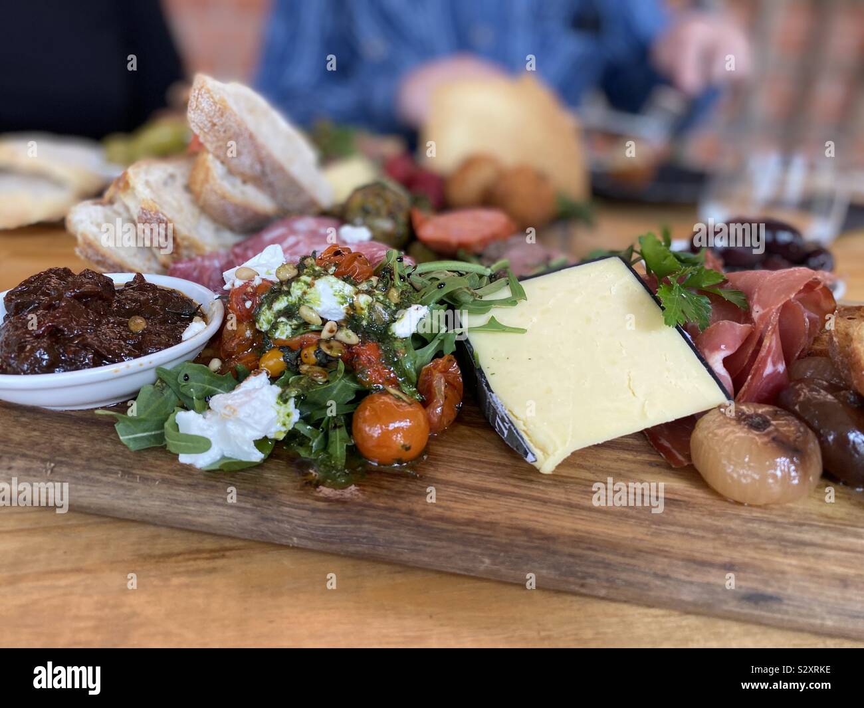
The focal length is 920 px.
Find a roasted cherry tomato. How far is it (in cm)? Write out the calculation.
Position in the image: (389, 429)
Edge pixels: (353, 419), (428, 439)
Apparent size = sqrt((428 - 353)^2 + (439 - 419)^2) = 78 px
Physical size ≈ 2.3 cm
Distance from the camera = focal length * physical size / apparent size = 920 * 2.3 / 78 = 27.1 cm
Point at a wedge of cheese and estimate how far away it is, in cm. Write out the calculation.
Position in the image: (585, 363)
Edge pixels: (476, 373), (699, 355)
Apparent size = sqrt((699 - 476)^2 + (373 - 355)^2) = 224 px
Physical size ≈ 7.2 cm
Distance from the camera = focal length * physical size / apparent size = 920 * 7.2 / 224 = 29.6 cm
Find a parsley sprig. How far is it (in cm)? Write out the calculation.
Position in the image: (681, 281)
Edge pixels: (634, 244), (746, 308)
Apparent size = sqrt((746 - 634)^2 + (308 - 244)^2) = 129 px
Physical size ≈ 4.4 cm
Distance from the camera = focal length * physical size / apparent size = 920 * 4.4 / 129 = 31.4 cm
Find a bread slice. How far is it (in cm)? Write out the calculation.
Position in the image: (258, 144)
Edge pixels: (192, 86), (327, 207)
Apparent size = sqrt((327 - 192)^2 + (207 - 86)^2) = 181 px
Physical size ≈ 7.5 cm
Distance from the camera = focal length * physical size / apparent size = 920 * 7.5 / 181 = 38.1 cm
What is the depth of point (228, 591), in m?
0.259
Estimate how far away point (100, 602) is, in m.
0.255
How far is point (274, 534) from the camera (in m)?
0.270
